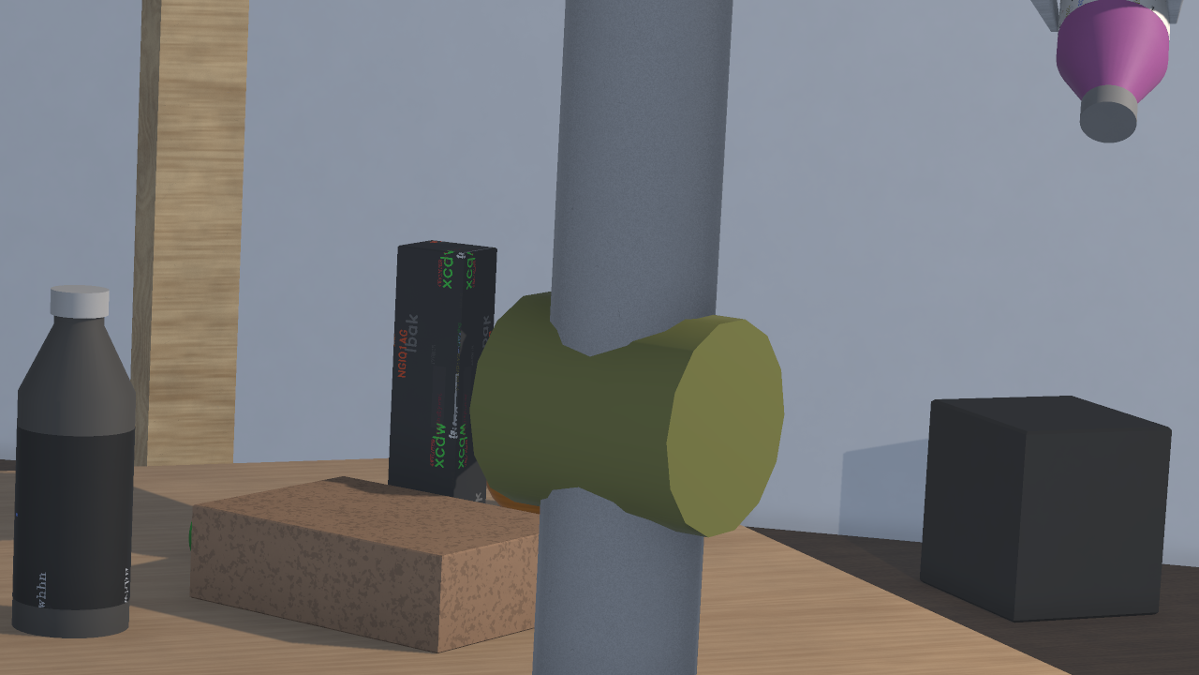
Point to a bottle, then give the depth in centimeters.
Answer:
(1112, 60), 191.7 centimeters

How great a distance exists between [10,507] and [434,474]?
296 millimetres

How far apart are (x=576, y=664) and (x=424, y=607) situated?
0.287m

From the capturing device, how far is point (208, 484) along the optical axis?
2.283 m

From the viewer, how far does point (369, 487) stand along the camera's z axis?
203.2 centimetres

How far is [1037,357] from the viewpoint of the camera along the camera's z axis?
5.450m

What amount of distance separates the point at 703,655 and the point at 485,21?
3727 millimetres

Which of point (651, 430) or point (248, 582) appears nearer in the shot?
point (651, 430)

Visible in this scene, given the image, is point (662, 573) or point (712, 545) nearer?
point (662, 573)

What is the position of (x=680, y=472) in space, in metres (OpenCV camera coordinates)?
(0.035, 0.058, 1.554)

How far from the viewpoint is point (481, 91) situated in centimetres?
557.1

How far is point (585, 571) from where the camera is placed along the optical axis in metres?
1.587

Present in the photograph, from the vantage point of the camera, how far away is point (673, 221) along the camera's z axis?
5.129ft

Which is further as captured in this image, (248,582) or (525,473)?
(248,582)

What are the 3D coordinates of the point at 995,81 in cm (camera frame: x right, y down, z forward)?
(59.3, -38.4, 540.7)

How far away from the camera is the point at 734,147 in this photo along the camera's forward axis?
5.502m

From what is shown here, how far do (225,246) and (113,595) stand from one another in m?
2.134

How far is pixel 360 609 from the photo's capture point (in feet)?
6.219
